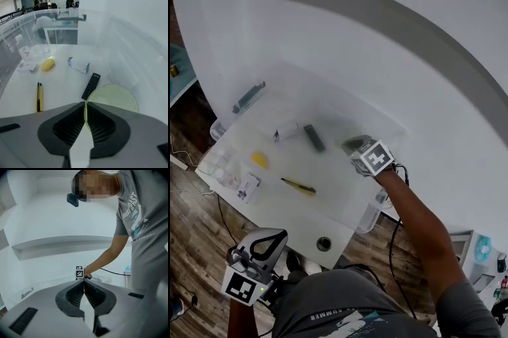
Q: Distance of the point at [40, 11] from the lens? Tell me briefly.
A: Measured from the camera, the point at [40, 11] is 22.3 cm away.
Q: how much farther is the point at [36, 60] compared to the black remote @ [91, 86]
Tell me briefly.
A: The extra depth of the point at [36, 60] over the black remote @ [91, 86] is 8.0 cm.
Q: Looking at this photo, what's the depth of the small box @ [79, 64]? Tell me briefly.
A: The range from the camera to the small box @ [79, 64] is 37.0 cm.
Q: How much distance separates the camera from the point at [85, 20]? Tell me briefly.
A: The distance between the lens and the point at [85, 20] is 30.7 cm.
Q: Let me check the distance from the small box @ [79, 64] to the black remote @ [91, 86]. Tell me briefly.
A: Taking depth into account, the small box @ [79, 64] and the black remote @ [91, 86] are 12.5 cm apart.
